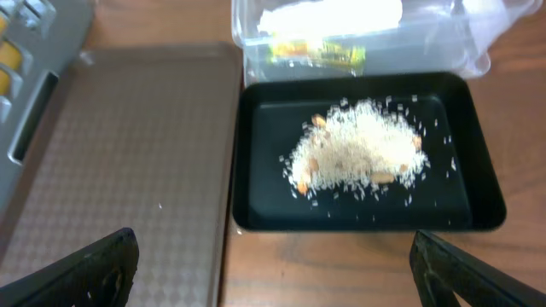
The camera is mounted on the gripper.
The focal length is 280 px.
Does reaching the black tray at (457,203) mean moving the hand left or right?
That's right.
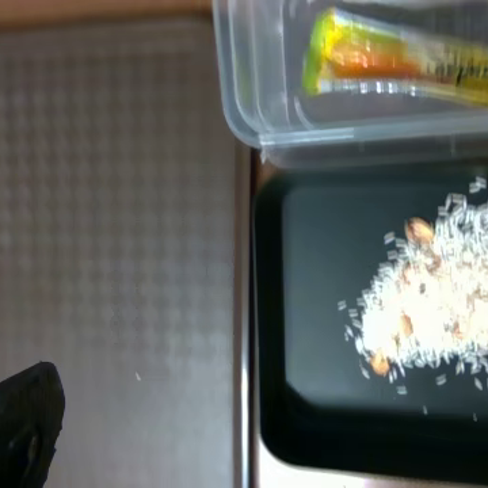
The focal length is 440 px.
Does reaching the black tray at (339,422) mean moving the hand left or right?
That's right.
